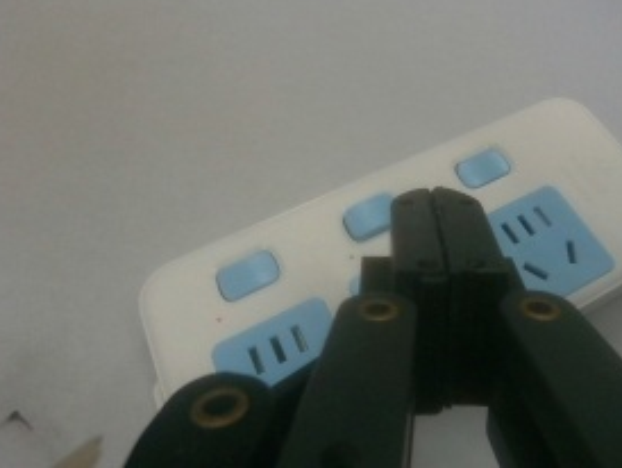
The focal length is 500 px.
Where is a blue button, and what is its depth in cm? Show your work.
Location: (248, 273)
Endpoints: (221, 288), (276, 262)
Apparent size = sqrt((276 - 221)^2 + (288 - 262)^2) = 61 px
Real size ≈ 1.8 cm
Depth = focal length * real size / apparent size = 500 * 1.8 / 61 = 14.8 cm
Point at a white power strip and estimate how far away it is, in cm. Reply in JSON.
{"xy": [239, 303], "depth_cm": 14.3}
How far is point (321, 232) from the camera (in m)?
0.16
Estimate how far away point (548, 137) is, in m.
0.18
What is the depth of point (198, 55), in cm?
23.2
